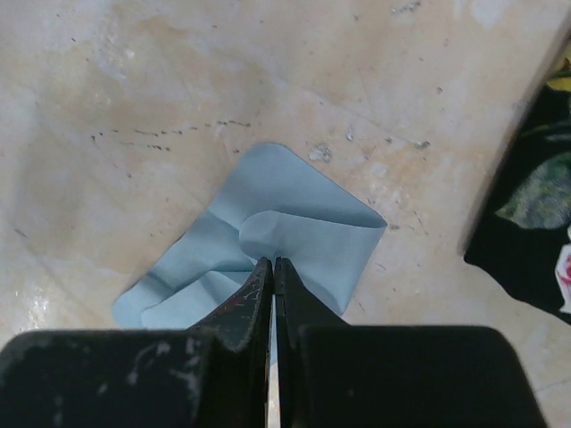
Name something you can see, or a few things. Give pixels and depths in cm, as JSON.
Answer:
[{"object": "small light-blue cloth", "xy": [303, 214], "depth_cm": 15.6}]

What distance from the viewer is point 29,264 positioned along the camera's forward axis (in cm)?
16.4

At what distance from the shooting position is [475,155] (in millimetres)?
149

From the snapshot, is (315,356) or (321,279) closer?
(315,356)

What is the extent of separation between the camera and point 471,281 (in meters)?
0.17

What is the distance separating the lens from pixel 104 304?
16.9 cm

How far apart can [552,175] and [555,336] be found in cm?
9.1

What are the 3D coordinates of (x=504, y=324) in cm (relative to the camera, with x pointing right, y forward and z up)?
(10.9, 17.2, -5.3)

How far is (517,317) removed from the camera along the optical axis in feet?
0.56

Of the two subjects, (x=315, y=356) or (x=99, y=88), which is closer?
(x=315, y=356)

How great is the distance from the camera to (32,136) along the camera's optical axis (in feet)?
0.48

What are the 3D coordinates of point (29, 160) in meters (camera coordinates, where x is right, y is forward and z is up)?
(-0.111, 0.150, 0.025)

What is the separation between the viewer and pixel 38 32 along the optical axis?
137 mm

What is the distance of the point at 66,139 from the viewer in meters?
0.15

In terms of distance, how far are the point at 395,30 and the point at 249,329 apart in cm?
12.6

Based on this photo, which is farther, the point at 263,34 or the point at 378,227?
the point at 378,227

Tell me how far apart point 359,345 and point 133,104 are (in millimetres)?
144

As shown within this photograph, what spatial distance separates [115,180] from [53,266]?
5.4 cm
